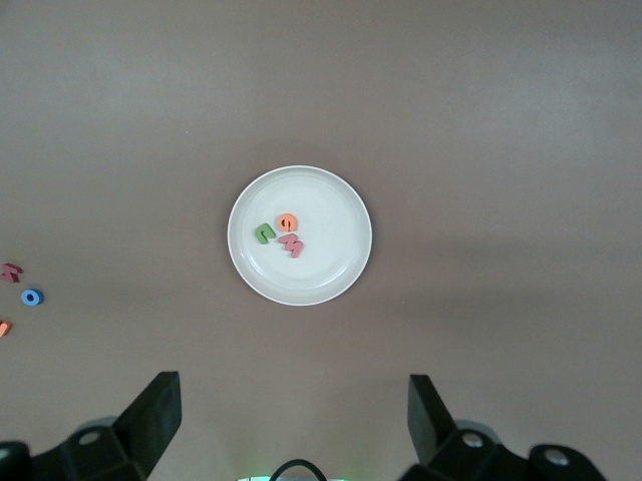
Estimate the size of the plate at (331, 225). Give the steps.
Physical size: about 19.9 cm
Opposite edges: (228, 235), (371, 235)
Apparent size = 371 - 228 = 143 px
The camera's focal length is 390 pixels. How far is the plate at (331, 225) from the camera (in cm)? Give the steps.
Distance from the camera = focal length * physical size / apparent size = 390 * 19.9 / 143 = 54.3 cm
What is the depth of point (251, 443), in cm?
63.8
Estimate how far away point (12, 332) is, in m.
0.584
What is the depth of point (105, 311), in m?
0.580
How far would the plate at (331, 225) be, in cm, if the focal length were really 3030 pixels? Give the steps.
Distance from the camera = focal length * physical size / apparent size = 3030 * 19.9 / 143 = 421.7 cm
